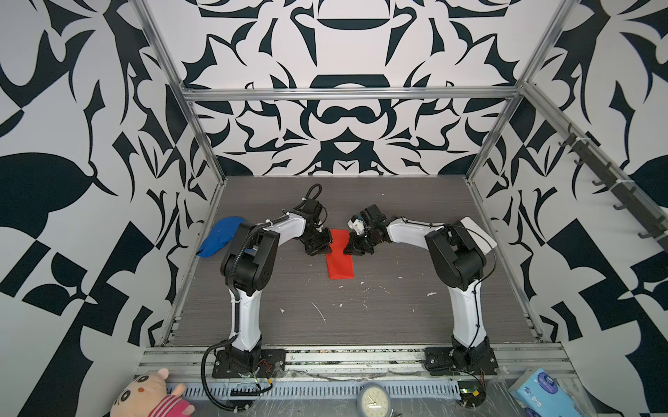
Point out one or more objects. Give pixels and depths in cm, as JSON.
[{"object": "black cable at left base", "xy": [201, 366], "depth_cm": 69.8}, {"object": "pink plush toy", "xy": [149, 394], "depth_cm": 64.3}, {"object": "round analog clock", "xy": [374, 399], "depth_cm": 66.3}, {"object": "blue tissue pack", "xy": [537, 393], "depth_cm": 66.4}, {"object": "white slotted cable duct", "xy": [298, 389], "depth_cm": 71.5}]
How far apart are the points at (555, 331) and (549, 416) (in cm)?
26.2
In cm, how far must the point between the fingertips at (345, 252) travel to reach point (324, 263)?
8.9
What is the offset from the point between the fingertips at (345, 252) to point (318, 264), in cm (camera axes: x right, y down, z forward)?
-9.8, 3.7, -3.7
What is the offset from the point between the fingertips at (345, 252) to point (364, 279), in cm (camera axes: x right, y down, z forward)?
6.3, 8.1, -6.8
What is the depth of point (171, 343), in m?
0.808
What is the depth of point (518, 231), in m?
0.977
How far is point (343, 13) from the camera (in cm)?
78.2
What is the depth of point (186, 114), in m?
0.999
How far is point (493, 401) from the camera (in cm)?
70.0
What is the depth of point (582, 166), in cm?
72.7
